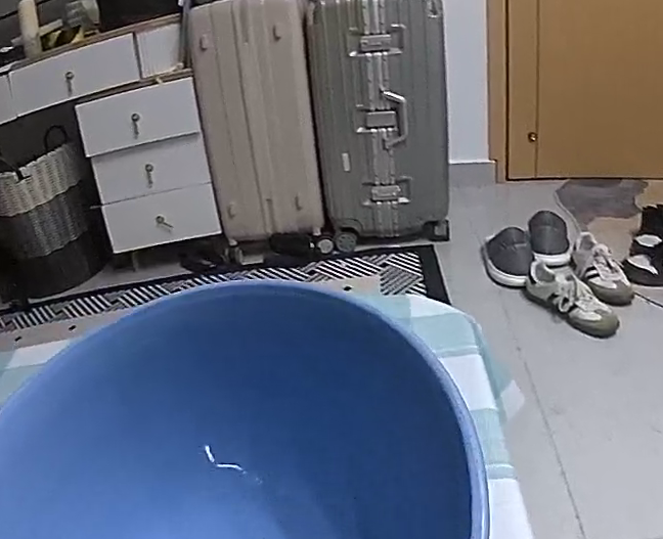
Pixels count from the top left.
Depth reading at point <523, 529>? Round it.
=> 0.4 meters.
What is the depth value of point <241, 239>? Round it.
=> 2.2 meters.
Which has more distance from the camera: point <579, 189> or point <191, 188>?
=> Point <579, 189>.
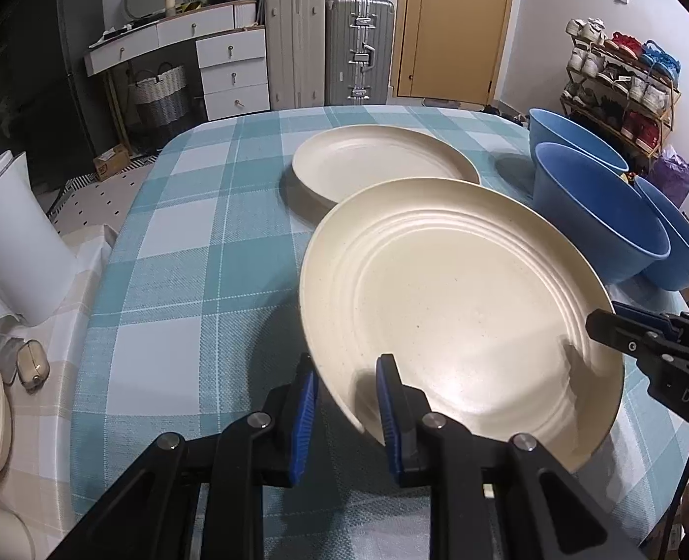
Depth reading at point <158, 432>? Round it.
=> 0.2 meters.
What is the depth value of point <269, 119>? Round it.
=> 0.5 meters.
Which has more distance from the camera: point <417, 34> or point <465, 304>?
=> Point <417, 34>.
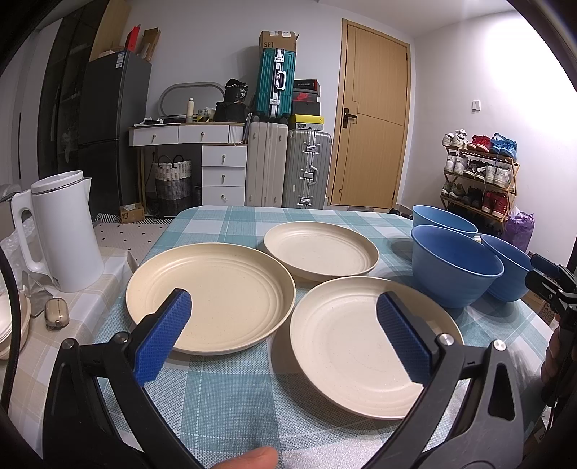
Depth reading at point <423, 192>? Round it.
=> 2.6 meters.
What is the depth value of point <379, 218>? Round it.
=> 0.8 meters.
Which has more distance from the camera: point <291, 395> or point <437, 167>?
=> Point <437, 167>.
